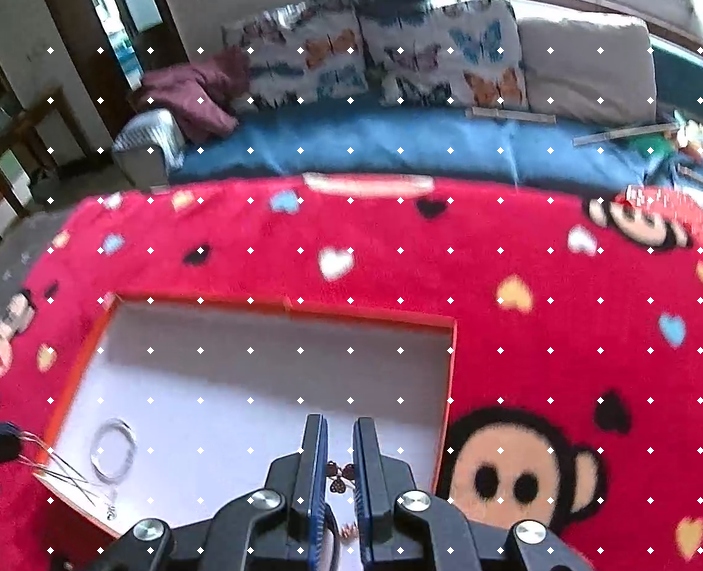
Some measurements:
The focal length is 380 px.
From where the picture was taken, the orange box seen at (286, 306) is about 261 mm away.
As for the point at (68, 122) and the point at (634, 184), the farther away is the point at (68, 122).
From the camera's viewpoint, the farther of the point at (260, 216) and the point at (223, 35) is the point at (223, 35).
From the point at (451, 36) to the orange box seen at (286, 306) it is 1346 mm.
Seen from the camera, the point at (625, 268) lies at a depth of 273 mm.
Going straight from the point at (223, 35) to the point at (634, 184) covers 1669 mm.
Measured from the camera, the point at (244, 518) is 65 mm away.
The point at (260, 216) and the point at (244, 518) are 342 mm apart.
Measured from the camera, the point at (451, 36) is 1128 mm away.
